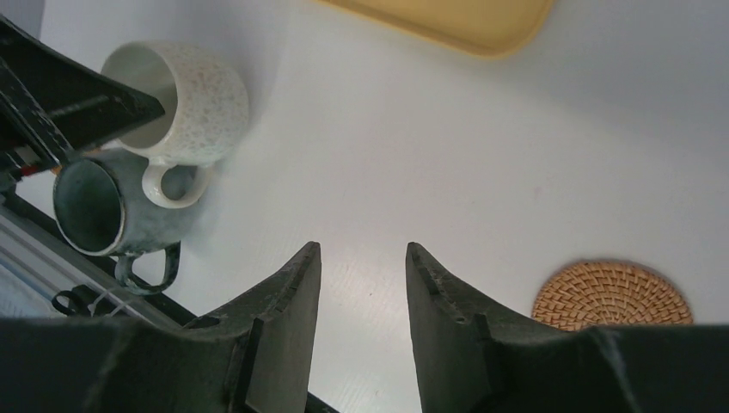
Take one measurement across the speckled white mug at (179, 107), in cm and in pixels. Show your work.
Physical span ≈ 12.7 cm
Endpoints: (163, 41), (202, 194)
Apparent span = √((202 − 163)² + (194 − 41)²) = 158 px
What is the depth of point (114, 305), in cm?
41.8
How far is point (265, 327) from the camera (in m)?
0.068
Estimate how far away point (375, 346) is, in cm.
32.4
